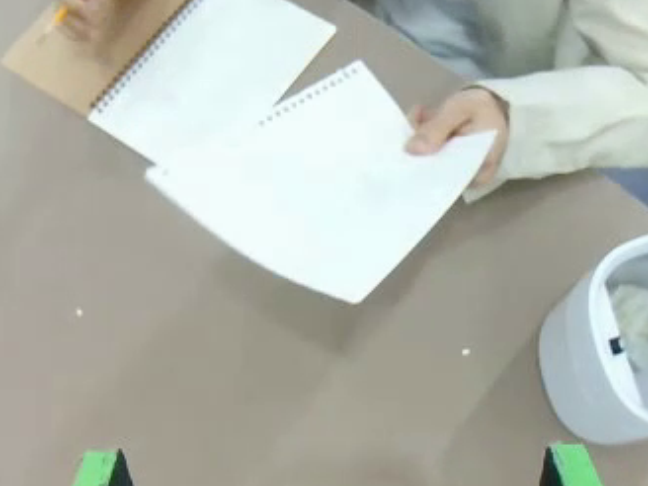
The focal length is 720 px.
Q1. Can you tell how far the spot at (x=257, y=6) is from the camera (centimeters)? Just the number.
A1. 68.9

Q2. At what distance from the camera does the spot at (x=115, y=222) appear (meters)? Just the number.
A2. 0.614

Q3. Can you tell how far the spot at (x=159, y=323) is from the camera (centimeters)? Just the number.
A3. 58.2

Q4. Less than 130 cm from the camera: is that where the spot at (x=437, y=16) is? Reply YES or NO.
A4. YES.

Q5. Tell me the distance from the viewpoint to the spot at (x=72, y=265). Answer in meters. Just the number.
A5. 0.601

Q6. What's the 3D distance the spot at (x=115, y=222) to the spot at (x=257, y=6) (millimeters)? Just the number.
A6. 255

